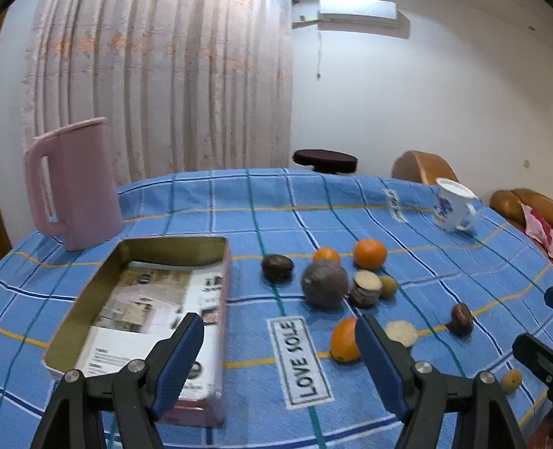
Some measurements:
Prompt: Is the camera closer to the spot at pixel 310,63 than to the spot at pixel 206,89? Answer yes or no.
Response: no

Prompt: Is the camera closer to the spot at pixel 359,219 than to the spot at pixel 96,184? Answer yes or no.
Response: no

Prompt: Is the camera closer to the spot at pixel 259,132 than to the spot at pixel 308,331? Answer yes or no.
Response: no

